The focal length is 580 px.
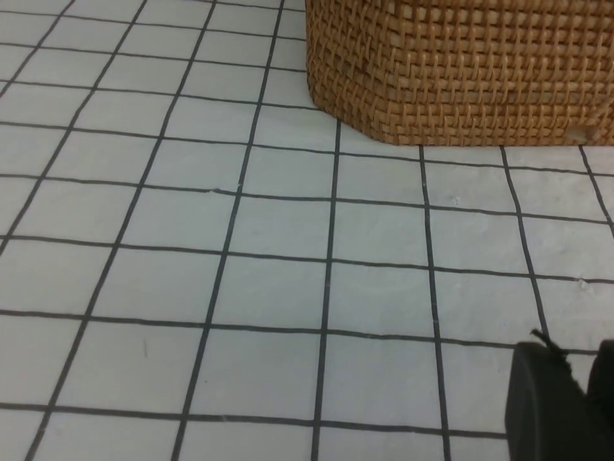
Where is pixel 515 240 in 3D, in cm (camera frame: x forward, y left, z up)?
(28.8, -10.6, -0.5)

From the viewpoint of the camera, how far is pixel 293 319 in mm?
251

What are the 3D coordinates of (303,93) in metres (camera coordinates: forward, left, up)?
(0.366, 0.002, 0.086)

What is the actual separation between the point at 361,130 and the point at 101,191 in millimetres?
146

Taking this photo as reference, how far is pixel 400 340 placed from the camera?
245mm

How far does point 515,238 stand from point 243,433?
0.165m

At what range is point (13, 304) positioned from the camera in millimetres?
251

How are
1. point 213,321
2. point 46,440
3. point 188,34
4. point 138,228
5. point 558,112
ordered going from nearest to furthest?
1. point 46,440
2. point 213,321
3. point 138,228
4. point 558,112
5. point 188,34

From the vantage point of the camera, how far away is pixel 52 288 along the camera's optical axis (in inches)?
10.14

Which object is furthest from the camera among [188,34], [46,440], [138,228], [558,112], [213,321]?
[188,34]

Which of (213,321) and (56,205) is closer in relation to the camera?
(213,321)

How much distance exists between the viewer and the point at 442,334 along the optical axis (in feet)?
0.814

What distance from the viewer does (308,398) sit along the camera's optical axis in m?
0.226

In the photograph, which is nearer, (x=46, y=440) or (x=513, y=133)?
(x=46, y=440)

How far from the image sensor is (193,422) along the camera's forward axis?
0.218 metres

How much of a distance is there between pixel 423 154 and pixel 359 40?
0.074 metres

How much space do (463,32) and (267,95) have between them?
130 millimetres

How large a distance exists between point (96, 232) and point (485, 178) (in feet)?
0.672

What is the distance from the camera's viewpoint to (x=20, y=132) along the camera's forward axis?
0.327m

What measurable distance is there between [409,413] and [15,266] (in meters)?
0.181

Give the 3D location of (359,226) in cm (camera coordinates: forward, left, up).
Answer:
(29.0, -2.7, 0.2)

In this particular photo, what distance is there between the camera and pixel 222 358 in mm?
237

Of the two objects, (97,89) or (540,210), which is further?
(97,89)
